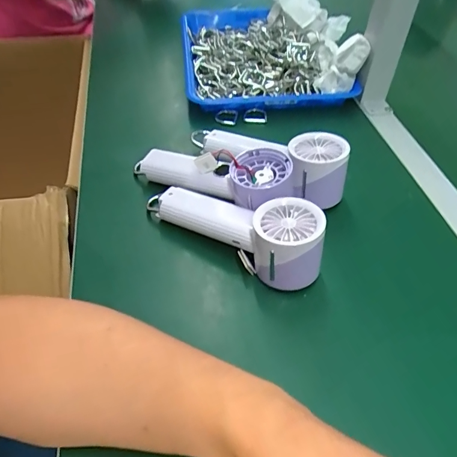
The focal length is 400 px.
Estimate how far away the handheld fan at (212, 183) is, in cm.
43.5
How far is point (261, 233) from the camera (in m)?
0.36
